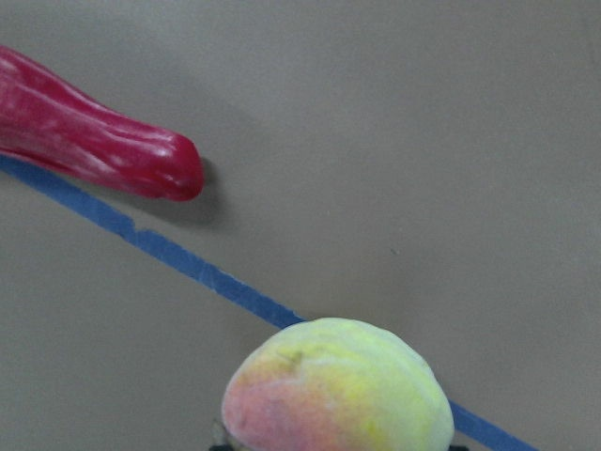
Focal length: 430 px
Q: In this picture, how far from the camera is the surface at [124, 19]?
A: 0.179 meters.
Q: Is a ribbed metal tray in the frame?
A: no
